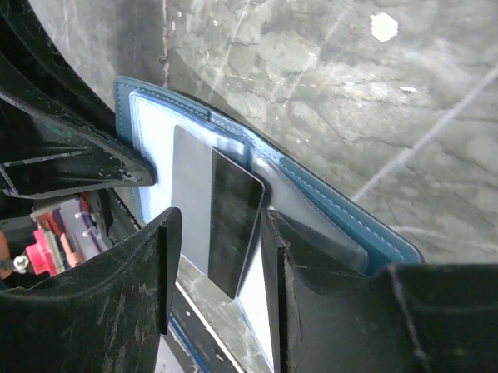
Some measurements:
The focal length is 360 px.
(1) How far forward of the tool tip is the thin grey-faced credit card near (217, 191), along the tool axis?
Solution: About 19mm.
